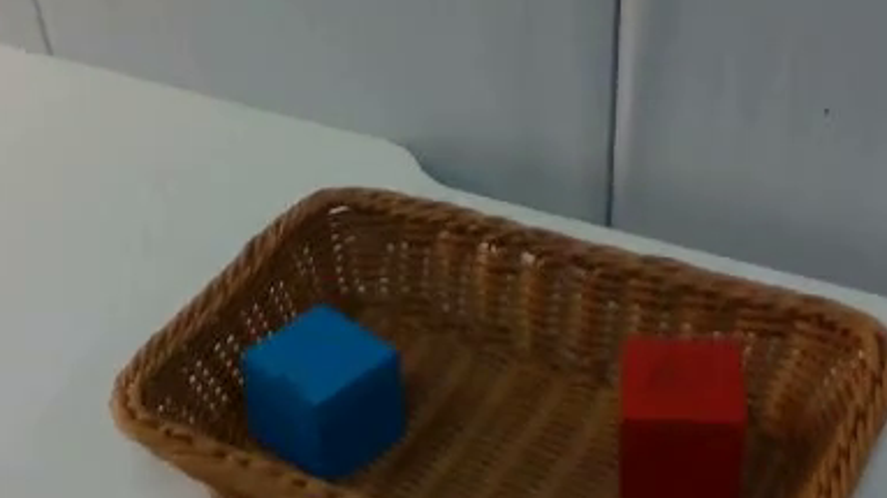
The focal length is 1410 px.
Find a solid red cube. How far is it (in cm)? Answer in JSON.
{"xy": [682, 422], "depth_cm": 55.5}
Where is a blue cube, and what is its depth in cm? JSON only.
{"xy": [327, 399], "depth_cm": 58.2}
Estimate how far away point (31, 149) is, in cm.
85.5
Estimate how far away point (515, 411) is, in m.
0.641
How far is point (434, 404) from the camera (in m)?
0.648
